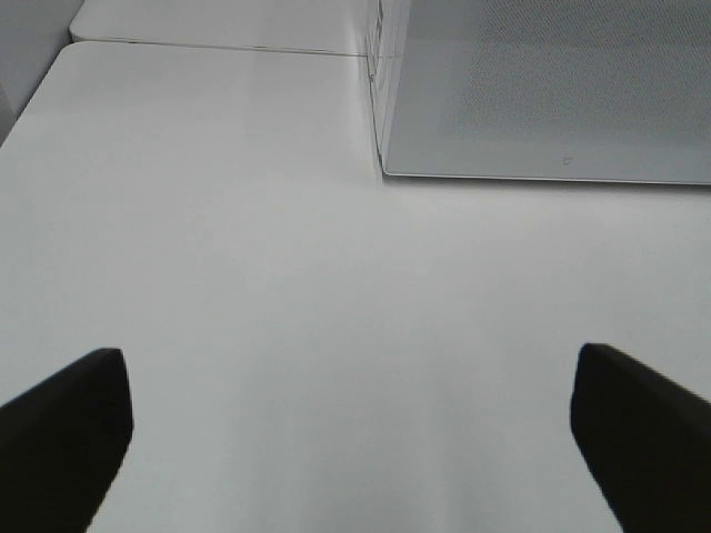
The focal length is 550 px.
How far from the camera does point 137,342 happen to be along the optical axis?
386 mm

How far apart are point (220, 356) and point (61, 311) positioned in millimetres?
123

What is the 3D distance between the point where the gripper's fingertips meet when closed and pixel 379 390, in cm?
26.1

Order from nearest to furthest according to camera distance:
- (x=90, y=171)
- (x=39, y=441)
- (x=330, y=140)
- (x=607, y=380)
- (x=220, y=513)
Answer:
(x=39, y=441), (x=607, y=380), (x=220, y=513), (x=90, y=171), (x=330, y=140)

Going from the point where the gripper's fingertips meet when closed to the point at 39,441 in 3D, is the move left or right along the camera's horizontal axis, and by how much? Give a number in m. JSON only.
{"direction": "left", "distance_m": 0.050}

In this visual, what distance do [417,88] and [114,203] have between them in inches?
10.91

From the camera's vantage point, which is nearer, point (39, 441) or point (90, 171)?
point (39, 441)

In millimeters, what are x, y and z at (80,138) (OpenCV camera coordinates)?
(-266, -102, 540)

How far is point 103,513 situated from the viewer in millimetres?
309

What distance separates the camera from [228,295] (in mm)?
419

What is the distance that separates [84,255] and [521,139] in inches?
14.85

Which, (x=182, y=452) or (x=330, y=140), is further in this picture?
(x=330, y=140)

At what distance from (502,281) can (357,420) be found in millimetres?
171

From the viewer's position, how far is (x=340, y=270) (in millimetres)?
444

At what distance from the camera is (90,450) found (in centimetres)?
10.3

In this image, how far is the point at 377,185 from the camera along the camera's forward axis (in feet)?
1.698

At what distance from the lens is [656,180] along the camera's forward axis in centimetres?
52.6

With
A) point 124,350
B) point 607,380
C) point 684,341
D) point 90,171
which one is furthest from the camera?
point 90,171

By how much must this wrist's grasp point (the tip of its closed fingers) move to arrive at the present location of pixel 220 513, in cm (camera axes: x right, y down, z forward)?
(-7.5, 12.2, 19.2)

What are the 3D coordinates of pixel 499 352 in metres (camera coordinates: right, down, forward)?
(0.106, 0.080, 0.400)

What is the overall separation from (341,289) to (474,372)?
0.386ft

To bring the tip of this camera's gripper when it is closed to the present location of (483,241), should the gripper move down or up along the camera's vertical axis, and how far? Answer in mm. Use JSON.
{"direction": "up", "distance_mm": 33}

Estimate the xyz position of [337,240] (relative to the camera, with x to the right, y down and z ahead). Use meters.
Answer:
(-0.014, -0.002, 0.467)

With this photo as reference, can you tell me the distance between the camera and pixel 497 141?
48.3cm

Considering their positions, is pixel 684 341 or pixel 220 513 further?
pixel 684 341

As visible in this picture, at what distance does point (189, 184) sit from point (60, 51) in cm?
29.4

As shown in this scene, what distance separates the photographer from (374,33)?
1.945 feet
